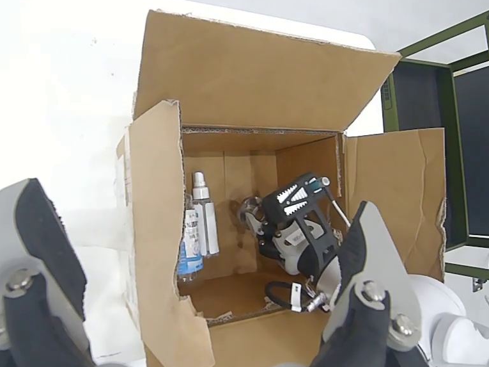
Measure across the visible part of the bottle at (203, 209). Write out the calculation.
Physical size ~ 13.8 cm
Edge pixels: (197, 172), (212, 256)
Size in the image = sqrt((212 - 197)**2 + (256 - 172)**2) = 85 px
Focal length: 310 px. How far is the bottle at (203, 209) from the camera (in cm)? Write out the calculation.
Depth = focal length * physical size / size in the image = 310 * 13.8 / 85 = 50.3 cm
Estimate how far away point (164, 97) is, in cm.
30.7
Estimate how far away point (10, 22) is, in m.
0.424
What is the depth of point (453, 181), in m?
1.094
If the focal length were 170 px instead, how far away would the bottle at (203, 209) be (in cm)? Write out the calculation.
Depth = focal length * physical size / size in the image = 170 * 13.8 / 85 = 27.6 cm
